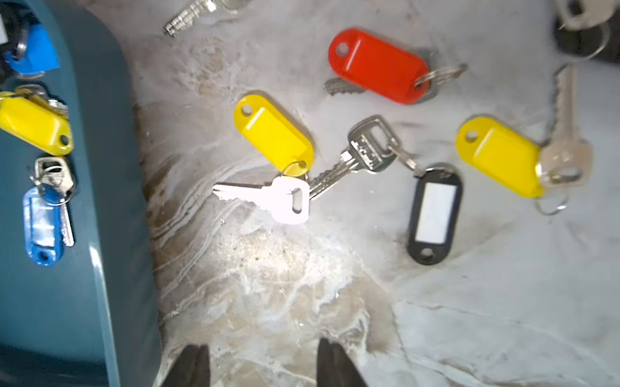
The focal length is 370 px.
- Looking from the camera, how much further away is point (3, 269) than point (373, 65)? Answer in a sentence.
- The front-to-back separation from point (373, 65) back to point (3, 269) is 0.045 m.
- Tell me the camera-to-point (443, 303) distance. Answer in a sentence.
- Along the camera's viewing axis, point (443, 303) is 0.216 m out.
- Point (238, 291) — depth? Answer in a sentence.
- In this image, the depth of point (238, 291) is roughly 0.221 m.
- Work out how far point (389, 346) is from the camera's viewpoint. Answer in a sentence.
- The camera is separated from point (389, 346) by 0.226 m.
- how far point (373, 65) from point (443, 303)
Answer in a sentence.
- Measured point to point, point (373, 65) and point (443, 303) are 0.123 m apart.
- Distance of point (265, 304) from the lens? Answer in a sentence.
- Point (265, 304) lies at roughly 0.223 m from the camera.
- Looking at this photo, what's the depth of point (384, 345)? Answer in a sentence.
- In camera coordinates, point (384, 345) has a depth of 0.225 m.
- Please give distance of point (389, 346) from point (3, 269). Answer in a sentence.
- The Euclidean distance from point (389, 346) to point (3, 269) measures 0.242 m.
